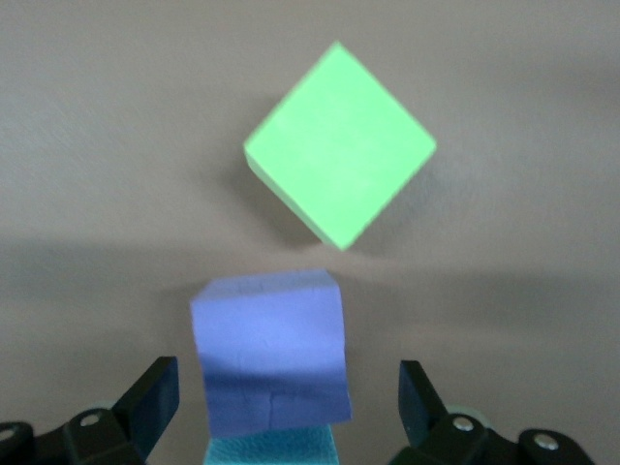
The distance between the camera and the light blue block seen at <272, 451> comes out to 14.0 centimeters.
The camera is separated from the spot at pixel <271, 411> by 13.7 centimeters.
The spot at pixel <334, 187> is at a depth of 15.3 centimeters.
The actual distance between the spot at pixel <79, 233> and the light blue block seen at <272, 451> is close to 15.1 centimeters.
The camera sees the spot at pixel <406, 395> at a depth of 13.8 centimeters.
